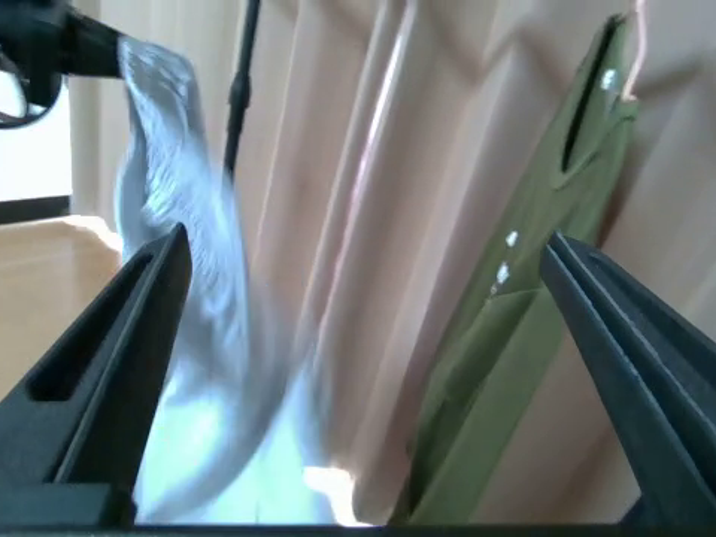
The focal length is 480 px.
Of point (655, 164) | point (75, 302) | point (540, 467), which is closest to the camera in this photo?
point (655, 164)

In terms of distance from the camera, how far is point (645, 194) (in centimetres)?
56.2

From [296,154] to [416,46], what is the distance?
30.2 centimetres

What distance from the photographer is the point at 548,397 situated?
686 millimetres

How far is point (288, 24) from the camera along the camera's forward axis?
827 mm

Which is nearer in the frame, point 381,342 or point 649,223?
point 649,223

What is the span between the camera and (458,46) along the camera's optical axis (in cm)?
66.7

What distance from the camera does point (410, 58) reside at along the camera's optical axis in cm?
71.9

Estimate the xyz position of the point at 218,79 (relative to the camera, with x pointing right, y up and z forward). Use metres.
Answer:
(-0.286, 0.387, 0.978)

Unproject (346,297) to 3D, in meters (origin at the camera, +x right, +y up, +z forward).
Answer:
(-0.022, -0.057, 0.941)

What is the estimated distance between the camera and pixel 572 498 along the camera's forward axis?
726 mm

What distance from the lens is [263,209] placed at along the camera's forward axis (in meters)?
1.012

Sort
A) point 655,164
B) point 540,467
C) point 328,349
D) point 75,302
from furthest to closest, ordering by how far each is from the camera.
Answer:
point 75,302
point 328,349
point 540,467
point 655,164

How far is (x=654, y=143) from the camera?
545 mm

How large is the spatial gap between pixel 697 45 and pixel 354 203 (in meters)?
0.516

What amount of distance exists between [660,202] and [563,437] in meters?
0.350

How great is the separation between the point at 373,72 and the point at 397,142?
11.3 cm

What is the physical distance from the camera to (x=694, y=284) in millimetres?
557

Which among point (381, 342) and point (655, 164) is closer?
point (655, 164)

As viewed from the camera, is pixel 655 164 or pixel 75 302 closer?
pixel 655 164

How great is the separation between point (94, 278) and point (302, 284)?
0.905 metres

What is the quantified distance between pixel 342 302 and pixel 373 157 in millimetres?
291

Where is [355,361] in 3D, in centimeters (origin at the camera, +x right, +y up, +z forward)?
(-0.5, -18.7, 96.9)
